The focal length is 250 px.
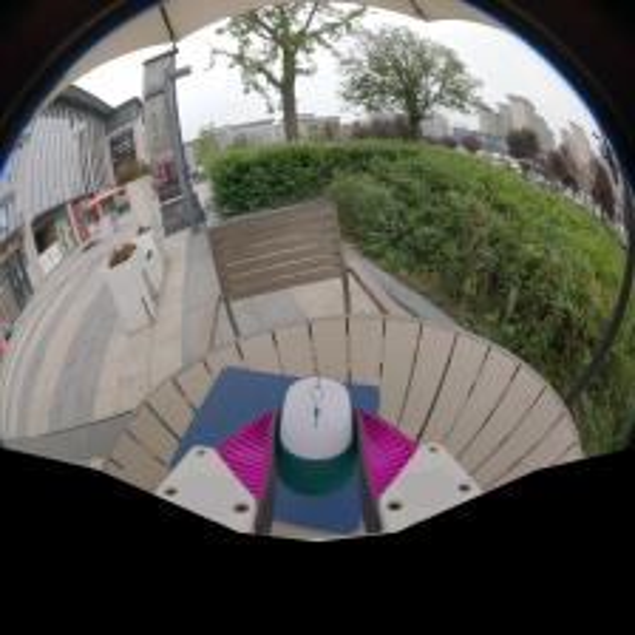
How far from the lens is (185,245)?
3.355 metres

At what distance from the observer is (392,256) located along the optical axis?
78.75 inches

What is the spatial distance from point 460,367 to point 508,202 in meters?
1.823

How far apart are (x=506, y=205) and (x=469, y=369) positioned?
1819 mm

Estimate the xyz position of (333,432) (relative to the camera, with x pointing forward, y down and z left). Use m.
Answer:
(0.121, 0.061, -0.008)

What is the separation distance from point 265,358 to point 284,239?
56.3 centimetres

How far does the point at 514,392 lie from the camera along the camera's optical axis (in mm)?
284

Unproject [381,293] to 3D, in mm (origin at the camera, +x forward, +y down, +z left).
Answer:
(731, -70, -191)

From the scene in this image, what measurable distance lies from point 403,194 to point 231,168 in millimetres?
1971

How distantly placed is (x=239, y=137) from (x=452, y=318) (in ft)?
16.260

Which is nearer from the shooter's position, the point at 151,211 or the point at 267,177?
the point at 267,177

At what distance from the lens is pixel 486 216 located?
50.51 inches

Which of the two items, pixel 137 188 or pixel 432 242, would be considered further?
pixel 137 188

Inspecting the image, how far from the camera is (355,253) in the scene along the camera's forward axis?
2.401 metres

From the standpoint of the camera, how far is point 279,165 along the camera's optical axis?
268.2cm

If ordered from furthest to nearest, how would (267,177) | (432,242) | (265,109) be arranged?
(265,109)
(267,177)
(432,242)

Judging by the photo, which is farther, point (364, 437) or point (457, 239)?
point (457, 239)

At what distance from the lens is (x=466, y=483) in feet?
0.209

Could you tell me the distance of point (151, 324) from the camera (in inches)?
71.43

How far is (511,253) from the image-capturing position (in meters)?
1.157

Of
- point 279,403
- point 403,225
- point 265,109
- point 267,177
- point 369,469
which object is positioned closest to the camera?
point 369,469

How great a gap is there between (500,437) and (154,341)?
2.088 metres

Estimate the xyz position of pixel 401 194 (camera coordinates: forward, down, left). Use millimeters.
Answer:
(2050, -1155, -787)
